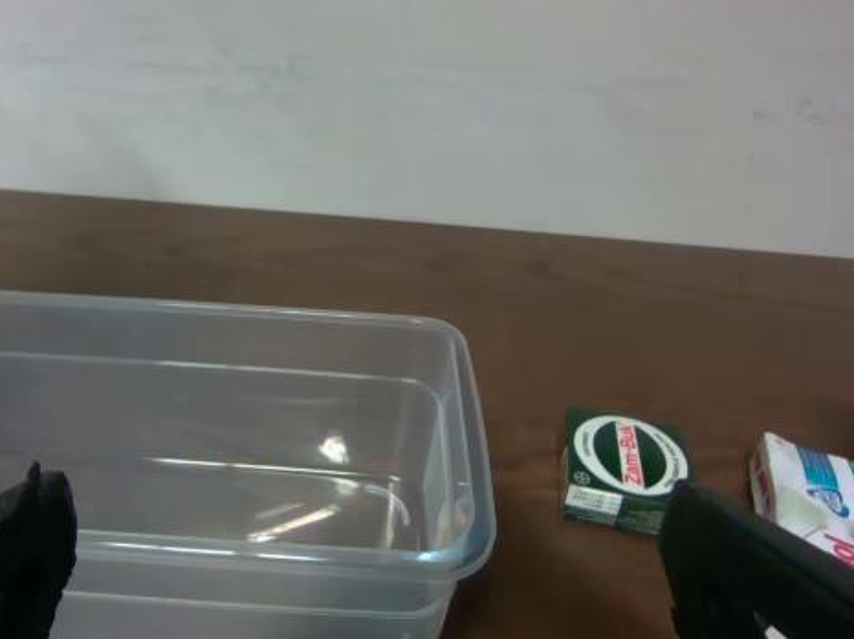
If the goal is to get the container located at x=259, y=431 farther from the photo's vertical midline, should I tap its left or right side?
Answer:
Right
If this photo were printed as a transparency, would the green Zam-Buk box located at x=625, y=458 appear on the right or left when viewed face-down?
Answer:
Left
